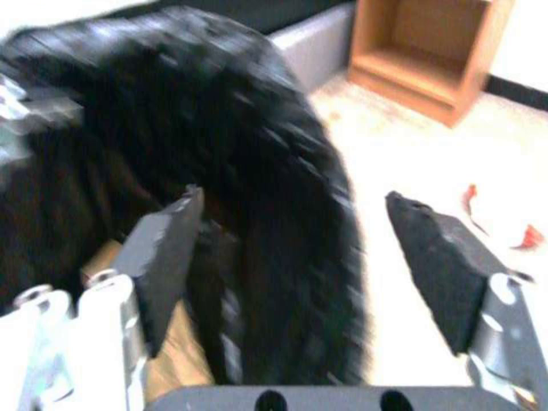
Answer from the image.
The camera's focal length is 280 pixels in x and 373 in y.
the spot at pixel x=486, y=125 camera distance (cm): 89.8
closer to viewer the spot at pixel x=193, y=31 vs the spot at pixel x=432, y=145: spot at pixel x=193, y=31
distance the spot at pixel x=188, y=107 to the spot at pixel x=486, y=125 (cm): 103.4
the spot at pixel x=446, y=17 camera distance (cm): 102.0
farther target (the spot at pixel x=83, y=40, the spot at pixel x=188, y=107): spot at pixel x=188, y=107
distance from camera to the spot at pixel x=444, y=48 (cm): 105.9
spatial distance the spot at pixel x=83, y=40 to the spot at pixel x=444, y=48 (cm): 123.6
